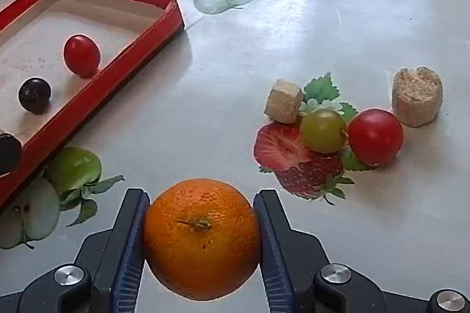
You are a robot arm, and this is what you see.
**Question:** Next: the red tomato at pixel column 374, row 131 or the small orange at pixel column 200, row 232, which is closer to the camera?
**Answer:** small orange

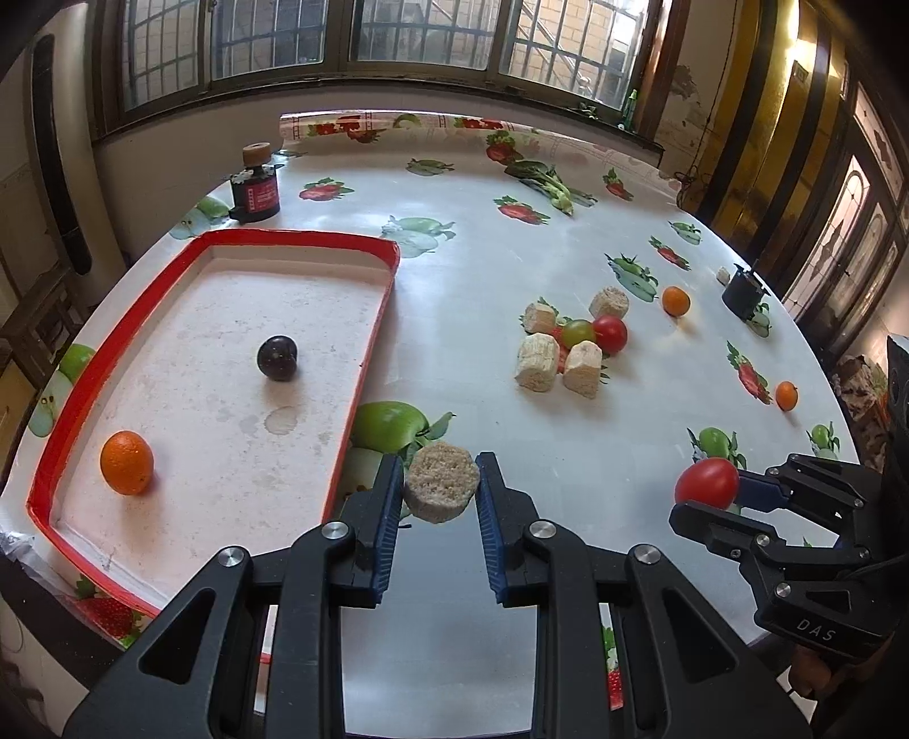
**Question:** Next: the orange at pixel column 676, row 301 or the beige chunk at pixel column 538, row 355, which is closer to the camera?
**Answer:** beige chunk

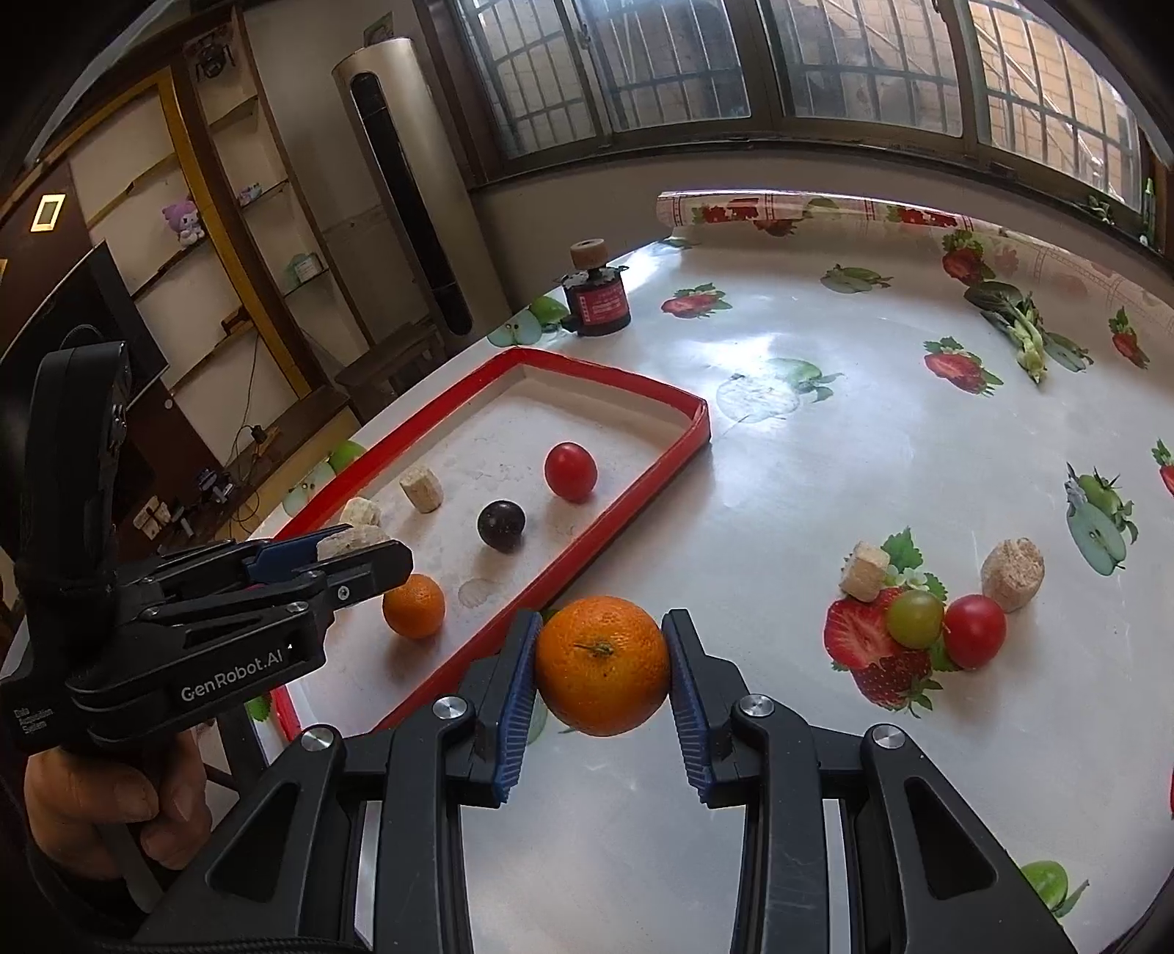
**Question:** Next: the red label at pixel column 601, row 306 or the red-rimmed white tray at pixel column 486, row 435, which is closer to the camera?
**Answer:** red-rimmed white tray

